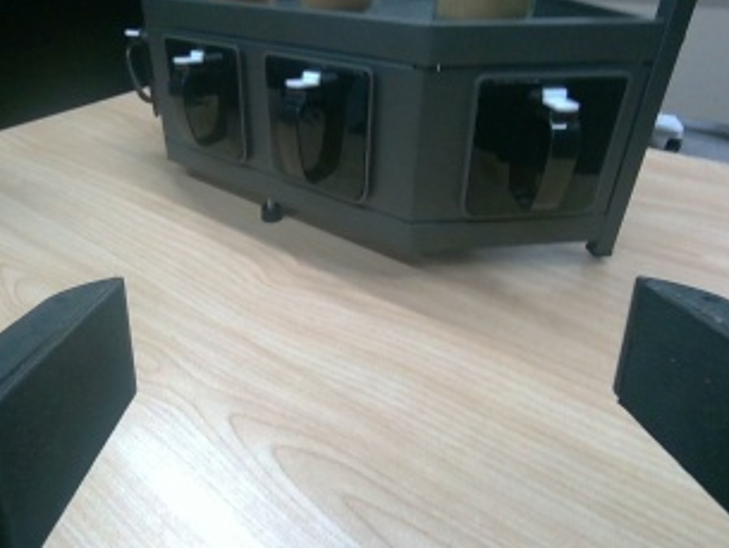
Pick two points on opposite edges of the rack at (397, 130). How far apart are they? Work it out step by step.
True size: about 36.6 cm
Edge pixels: (158, 116), (658, 116)
Size in pixels = 658 - 158 = 500 px
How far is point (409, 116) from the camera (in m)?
0.293
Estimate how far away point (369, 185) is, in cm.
32.7
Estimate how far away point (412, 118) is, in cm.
29.4
